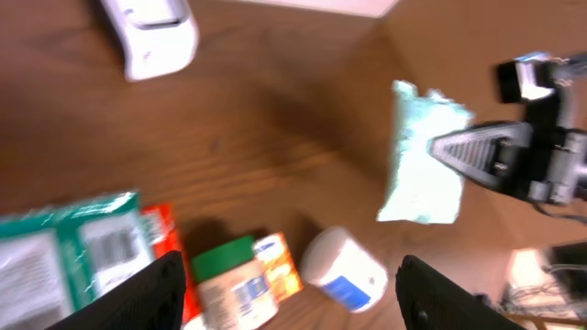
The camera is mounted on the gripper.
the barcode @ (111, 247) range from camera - 27 centimeters
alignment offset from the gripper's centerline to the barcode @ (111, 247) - left 17 centimeters, down 11 centimeters
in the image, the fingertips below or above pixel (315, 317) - above
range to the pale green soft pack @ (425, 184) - 28 centimeters
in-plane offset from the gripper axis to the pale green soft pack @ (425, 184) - right 12 centimeters, down 7 centimeters
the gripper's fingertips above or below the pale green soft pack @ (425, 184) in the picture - below
